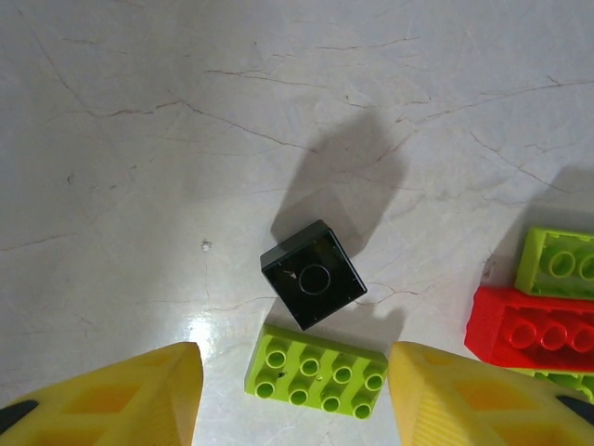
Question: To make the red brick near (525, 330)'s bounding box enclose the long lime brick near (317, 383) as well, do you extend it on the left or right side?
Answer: left

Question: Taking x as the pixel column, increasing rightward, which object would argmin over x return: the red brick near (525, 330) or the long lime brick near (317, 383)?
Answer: the long lime brick

